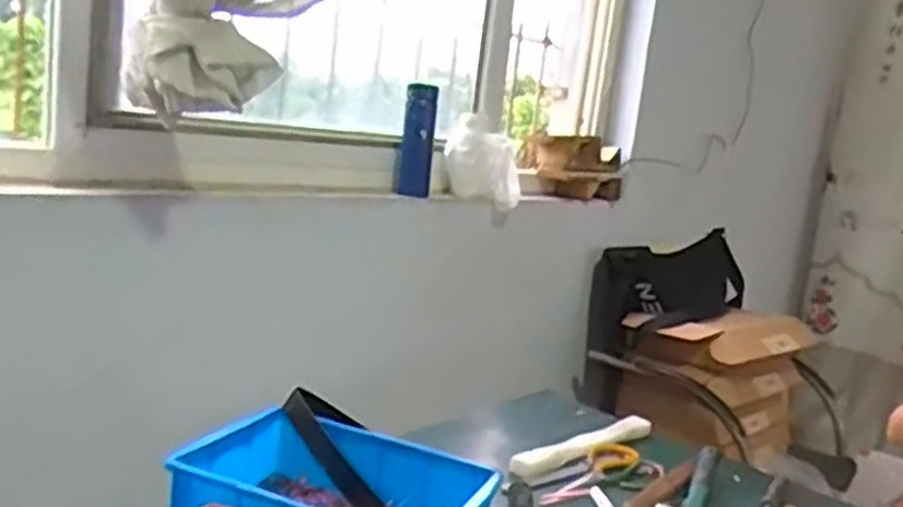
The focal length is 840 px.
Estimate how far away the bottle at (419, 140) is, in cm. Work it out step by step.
Opposite edges: (422, 83), (411, 196)
Physical span ≈ 21.8 cm
Apparent span = sqrt((422 - 411)^2 + (196 - 83)^2) = 114 px
Distance from the camera = focal length * physical span / apparent span = 840 * 21.8 / 114 = 160.6 cm
